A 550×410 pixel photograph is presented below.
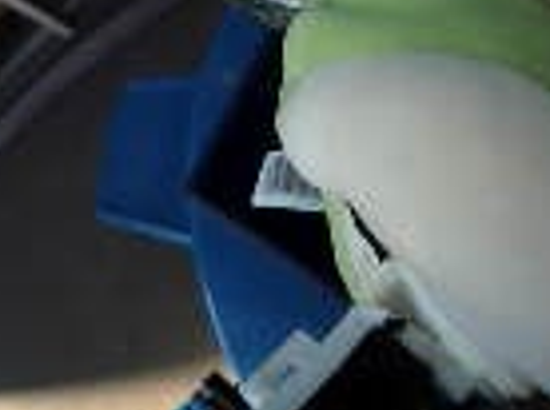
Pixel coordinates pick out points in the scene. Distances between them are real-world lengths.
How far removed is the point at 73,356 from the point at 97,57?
176.1cm

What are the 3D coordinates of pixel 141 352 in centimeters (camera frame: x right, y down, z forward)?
(-56.4, 67.1, 117.1)

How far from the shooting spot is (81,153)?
1.425m

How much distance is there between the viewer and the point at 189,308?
1.163 metres

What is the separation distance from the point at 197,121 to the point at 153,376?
120.8cm

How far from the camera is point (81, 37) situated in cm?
129.1

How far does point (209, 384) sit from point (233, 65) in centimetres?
48.2

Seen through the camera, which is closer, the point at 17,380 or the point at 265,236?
the point at 265,236

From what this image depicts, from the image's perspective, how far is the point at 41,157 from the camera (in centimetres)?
152.4

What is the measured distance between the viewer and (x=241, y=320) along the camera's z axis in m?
0.375

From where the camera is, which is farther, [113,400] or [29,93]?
[29,93]

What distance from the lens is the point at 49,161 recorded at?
149.0cm

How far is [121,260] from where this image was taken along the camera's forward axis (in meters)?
1.266

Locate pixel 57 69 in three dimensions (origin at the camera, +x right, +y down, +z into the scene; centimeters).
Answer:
(-118.5, -86.1, 140.4)

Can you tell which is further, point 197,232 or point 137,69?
point 137,69

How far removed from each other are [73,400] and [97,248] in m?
0.926

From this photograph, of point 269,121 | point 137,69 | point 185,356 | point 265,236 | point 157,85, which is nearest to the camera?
point 265,236

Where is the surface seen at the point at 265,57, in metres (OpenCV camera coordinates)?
(-0.002, -0.153, 0.311)

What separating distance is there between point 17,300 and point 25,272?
0.230 meters

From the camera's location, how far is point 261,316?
37.1cm

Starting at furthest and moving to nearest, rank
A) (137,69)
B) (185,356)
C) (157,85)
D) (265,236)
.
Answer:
1. (137,69)
2. (185,356)
3. (157,85)
4. (265,236)

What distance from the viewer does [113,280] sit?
1.260m

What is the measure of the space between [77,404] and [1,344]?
905 millimetres
